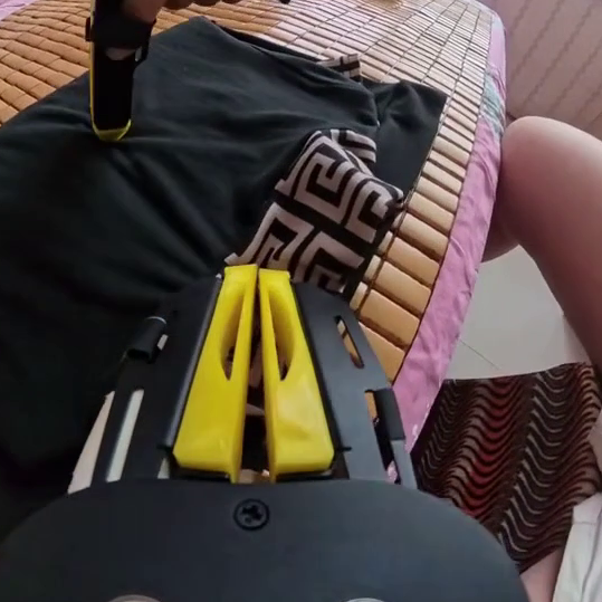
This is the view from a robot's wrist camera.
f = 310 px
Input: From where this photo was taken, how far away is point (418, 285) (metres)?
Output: 0.219 m
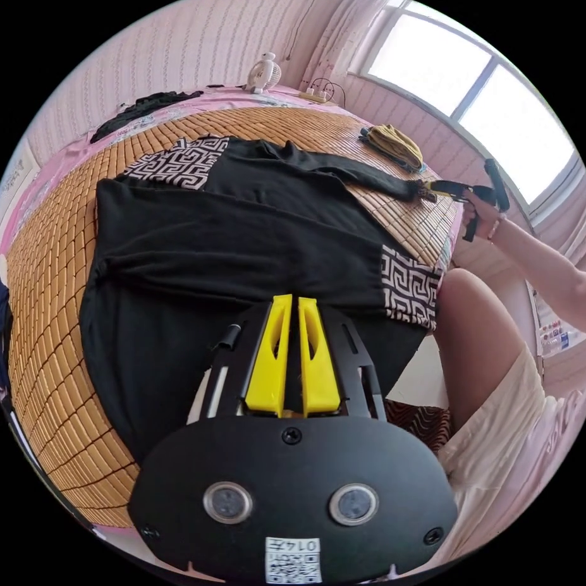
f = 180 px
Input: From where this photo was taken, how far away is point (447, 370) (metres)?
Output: 0.270 m
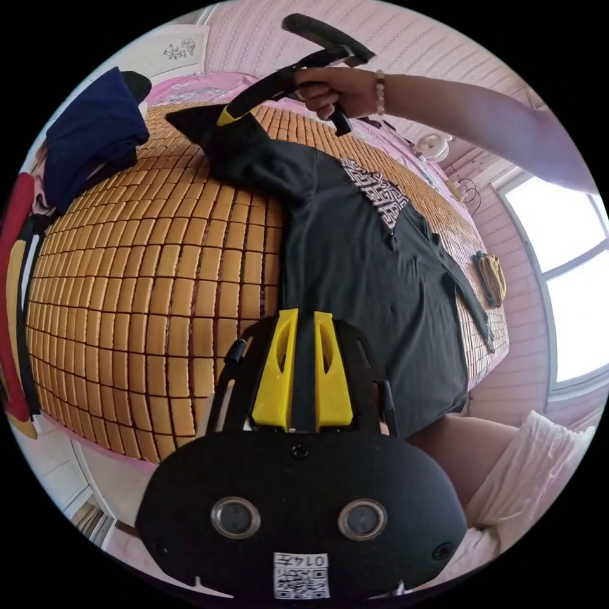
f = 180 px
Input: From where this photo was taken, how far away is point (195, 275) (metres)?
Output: 0.180 m
